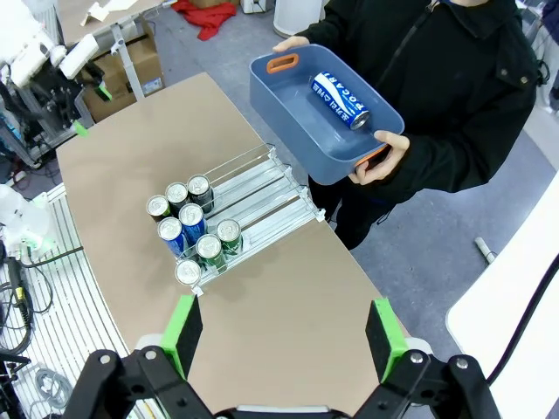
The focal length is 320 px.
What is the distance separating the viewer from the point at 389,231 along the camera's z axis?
1.816 metres

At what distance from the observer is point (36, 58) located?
0.326 metres

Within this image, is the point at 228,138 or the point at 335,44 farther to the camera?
the point at 228,138

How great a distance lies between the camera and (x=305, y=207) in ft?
2.695

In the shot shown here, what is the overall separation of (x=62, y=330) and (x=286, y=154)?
1.593m

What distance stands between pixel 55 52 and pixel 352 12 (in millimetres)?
656

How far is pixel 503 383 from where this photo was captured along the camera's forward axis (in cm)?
65.0

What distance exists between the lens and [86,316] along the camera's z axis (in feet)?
2.586

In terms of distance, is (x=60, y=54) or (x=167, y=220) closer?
(x=60, y=54)

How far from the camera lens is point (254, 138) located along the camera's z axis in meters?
0.905

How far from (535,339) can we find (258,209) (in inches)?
38.29

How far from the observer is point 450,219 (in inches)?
73.94

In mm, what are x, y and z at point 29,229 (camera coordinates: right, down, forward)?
(-795, 34, 778)

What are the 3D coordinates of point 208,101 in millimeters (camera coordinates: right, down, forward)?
(-227, -380, 957)

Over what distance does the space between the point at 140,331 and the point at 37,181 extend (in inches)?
71.38

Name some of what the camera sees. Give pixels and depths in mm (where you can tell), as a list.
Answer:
- blue can (341, 98): 612 mm
- blue bin (288, 105)
- dispenser (263, 187): 838 mm

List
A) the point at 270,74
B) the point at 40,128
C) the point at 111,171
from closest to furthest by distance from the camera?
the point at 270,74
the point at 111,171
the point at 40,128

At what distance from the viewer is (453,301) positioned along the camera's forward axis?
167.1 centimetres
